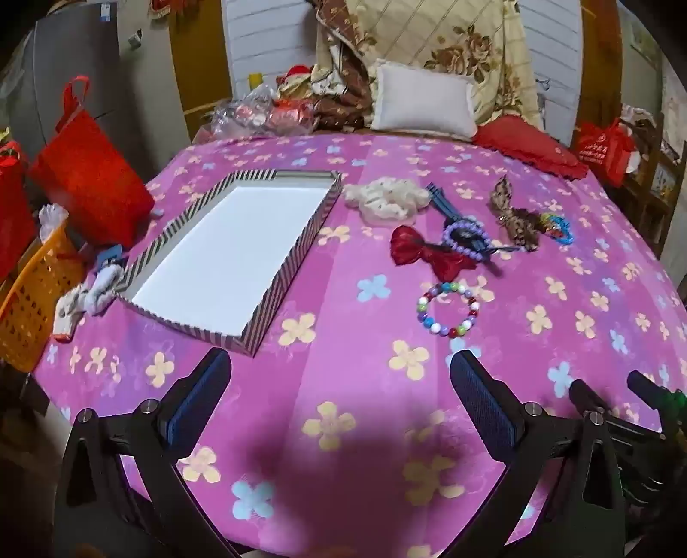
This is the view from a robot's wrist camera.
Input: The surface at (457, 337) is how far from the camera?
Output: I'd estimate 23 centimetres.
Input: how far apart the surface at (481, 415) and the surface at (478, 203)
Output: roughly 43 centimetres
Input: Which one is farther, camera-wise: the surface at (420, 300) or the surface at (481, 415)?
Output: The surface at (420, 300), by depth.
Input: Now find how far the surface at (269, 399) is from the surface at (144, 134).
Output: Roughly 181 centimetres in a straight line.
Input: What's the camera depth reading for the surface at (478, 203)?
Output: The surface at (478, 203) sits about 41 centimetres away.
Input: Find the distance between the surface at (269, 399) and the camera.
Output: The surface at (269, 399) sits about 20 centimetres away.
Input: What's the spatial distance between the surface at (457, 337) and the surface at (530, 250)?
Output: The distance is about 21 centimetres.
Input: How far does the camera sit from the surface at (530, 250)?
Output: Around 31 centimetres.
